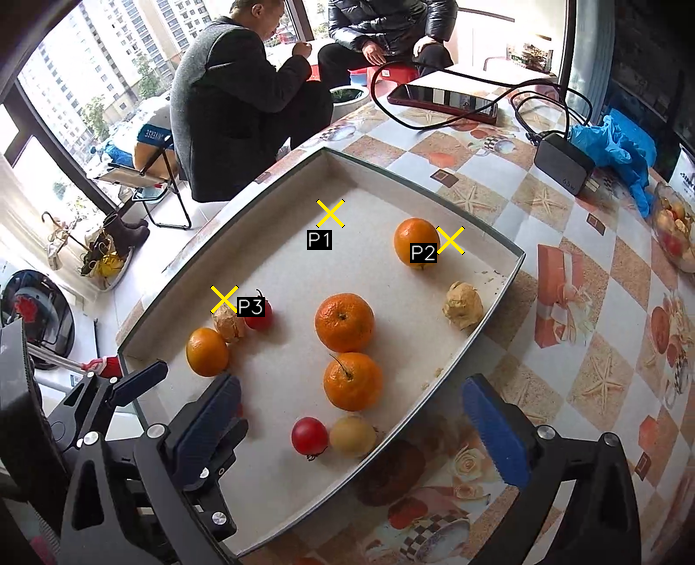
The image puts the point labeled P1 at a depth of 23.8 cm.
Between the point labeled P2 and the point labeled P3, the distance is 19.9 cm.
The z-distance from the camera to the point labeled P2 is 20.5 cm.
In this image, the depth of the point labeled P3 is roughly 21.9 cm.
